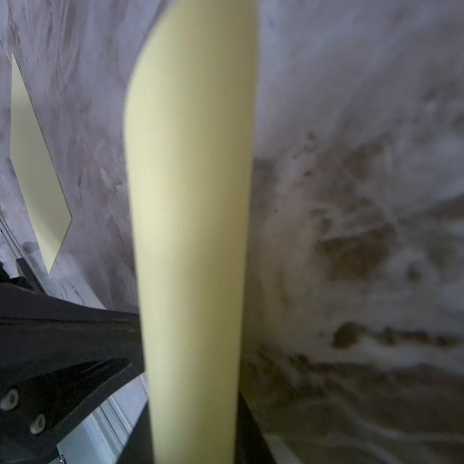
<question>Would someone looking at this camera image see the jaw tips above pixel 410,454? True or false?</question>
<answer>true</answer>
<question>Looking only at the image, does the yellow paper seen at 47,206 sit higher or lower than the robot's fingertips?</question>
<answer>higher</answer>
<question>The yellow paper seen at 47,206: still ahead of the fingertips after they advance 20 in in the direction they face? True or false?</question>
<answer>false</answer>
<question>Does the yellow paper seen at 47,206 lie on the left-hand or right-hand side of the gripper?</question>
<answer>left</answer>
